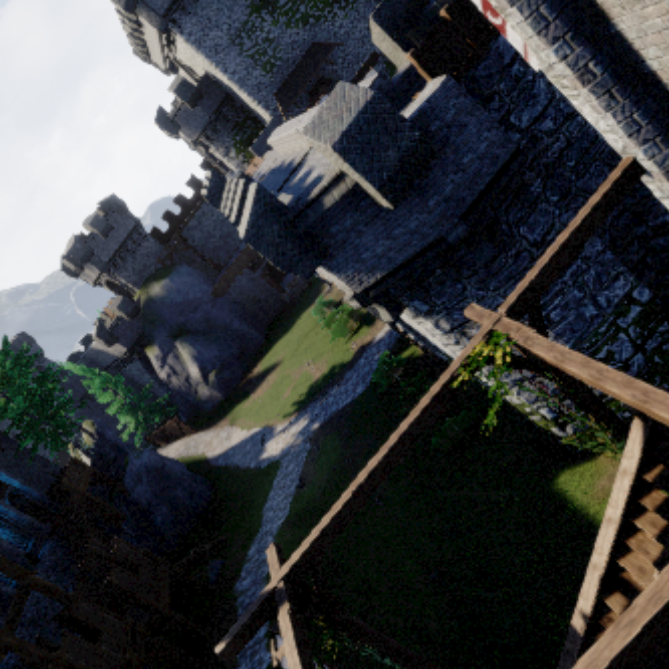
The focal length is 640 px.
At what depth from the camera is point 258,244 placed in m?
14.9

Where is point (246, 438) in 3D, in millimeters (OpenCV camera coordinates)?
(-6148, 7258, 43460)

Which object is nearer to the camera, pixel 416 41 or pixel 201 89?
pixel 416 41

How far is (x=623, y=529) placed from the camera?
1086cm

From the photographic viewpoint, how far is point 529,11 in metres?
8.55

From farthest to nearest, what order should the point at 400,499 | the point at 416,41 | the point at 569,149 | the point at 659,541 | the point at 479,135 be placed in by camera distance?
1. the point at 400,499
2. the point at 416,41
3. the point at 569,149
4. the point at 479,135
5. the point at 659,541

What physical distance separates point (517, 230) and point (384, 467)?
21.7ft

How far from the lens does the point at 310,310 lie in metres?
49.6

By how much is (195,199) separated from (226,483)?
30.5 metres

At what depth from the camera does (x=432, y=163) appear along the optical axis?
13498 mm

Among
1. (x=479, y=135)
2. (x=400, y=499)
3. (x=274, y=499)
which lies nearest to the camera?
(x=479, y=135)

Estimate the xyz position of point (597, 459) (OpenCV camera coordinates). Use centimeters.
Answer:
(735, 356, 1827)

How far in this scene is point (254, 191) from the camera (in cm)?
1463

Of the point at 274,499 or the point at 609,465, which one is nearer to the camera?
the point at 609,465

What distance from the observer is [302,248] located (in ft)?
49.6

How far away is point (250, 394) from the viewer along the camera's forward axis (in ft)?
162

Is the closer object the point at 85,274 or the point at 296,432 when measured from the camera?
the point at 296,432

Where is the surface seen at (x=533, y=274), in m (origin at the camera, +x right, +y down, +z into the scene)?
(3.34, -0.99, 11.17)

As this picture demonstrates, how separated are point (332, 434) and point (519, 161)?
20994 millimetres

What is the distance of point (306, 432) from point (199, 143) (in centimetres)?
2733

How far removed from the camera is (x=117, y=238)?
56567 mm

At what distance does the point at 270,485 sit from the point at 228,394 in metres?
20.0

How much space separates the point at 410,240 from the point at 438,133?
7.44 ft
